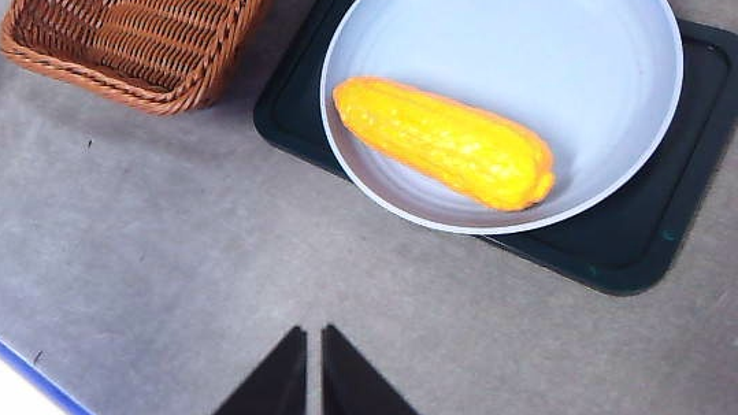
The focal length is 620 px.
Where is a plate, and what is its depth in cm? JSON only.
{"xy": [533, 25], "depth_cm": 38.0}
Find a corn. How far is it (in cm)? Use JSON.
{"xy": [474, 149], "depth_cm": 32.0}
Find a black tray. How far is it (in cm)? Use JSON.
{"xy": [618, 248], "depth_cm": 32.3}
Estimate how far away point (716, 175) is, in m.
0.325
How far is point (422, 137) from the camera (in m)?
0.335
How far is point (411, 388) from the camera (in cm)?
33.6
